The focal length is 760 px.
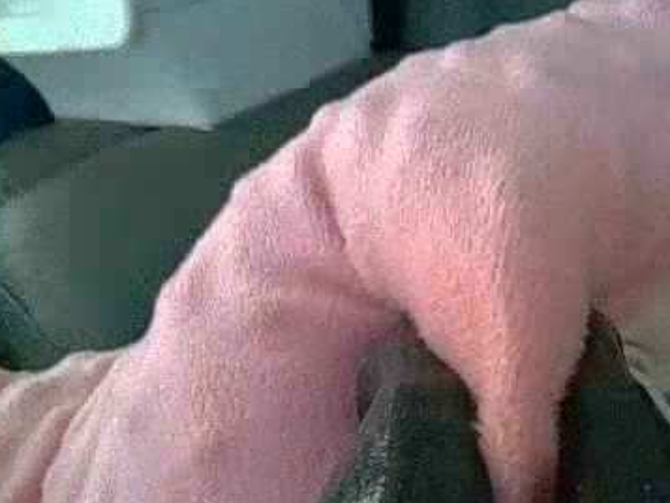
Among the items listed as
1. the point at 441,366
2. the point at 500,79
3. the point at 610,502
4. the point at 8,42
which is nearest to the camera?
the point at 610,502

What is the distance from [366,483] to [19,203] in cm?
80.1

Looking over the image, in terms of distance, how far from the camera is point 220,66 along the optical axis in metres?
0.811

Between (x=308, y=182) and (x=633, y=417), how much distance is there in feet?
0.193

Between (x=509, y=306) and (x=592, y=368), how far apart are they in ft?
0.037

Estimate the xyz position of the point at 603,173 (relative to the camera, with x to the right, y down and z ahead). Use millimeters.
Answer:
(33, -10, 90)

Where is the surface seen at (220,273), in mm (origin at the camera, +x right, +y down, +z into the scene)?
(-16, 3, 110)

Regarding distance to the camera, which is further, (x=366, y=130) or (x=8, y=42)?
(x=8, y=42)

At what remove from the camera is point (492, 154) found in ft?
0.273

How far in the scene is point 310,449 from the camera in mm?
92

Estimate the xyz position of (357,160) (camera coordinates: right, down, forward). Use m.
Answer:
(0.003, -0.012, 0.101)

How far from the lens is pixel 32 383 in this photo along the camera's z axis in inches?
7.10

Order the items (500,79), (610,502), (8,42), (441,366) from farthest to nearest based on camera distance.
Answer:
(8,42)
(500,79)
(441,366)
(610,502)

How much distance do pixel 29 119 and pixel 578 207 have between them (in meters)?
1.048

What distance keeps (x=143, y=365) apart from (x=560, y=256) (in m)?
0.064

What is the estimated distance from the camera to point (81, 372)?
0.178 m

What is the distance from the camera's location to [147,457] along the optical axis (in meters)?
0.099

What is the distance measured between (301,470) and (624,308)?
2.30 inches

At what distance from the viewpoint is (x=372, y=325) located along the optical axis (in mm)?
101

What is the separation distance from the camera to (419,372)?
7.7 centimetres

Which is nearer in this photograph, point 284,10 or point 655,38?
point 655,38

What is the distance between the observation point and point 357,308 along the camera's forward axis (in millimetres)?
101

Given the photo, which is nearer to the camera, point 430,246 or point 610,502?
point 610,502
